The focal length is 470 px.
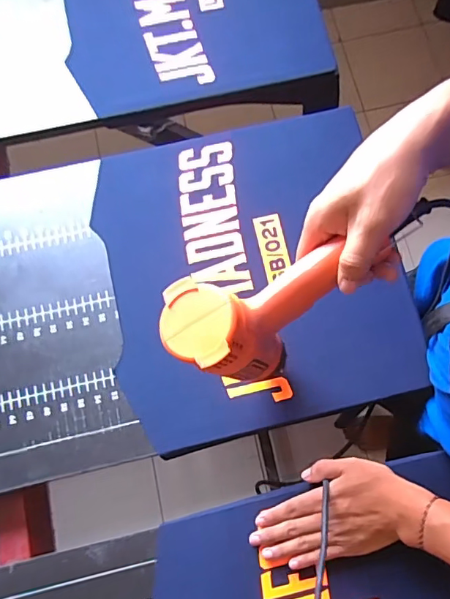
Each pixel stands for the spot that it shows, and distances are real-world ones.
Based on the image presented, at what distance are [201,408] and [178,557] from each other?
0.545 ft

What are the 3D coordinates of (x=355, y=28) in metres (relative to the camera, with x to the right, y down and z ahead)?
(0.517, -1.011, 1.890)

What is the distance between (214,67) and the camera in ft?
2.439

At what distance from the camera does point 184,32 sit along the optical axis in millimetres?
771

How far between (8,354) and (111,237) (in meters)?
0.192

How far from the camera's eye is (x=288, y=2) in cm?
76.3

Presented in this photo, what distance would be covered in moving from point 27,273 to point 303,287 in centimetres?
42.5

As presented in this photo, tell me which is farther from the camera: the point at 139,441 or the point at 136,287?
the point at 136,287

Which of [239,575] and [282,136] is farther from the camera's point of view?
[282,136]

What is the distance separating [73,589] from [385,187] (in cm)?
51.4

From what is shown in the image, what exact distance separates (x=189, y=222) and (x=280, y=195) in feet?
0.412

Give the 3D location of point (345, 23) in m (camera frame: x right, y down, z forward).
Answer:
(0.487, -1.052, 1.934)

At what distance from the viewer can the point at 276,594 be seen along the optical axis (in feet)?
1.540

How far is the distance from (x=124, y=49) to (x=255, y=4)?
0.675 feet

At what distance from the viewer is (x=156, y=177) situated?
27.03 inches

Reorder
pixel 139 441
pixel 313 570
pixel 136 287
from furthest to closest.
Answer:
pixel 136 287 → pixel 139 441 → pixel 313 570

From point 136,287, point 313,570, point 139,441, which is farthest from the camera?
point 136,287

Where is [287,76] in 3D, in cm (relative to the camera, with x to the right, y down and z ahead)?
(9.7, -31.0, 71.4)

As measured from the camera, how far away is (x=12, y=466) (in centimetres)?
56.9

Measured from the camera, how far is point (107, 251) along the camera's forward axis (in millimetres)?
650

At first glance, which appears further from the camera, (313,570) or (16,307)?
(16,307)

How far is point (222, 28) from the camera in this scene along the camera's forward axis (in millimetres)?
763

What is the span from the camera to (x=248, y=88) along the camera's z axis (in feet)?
2.361
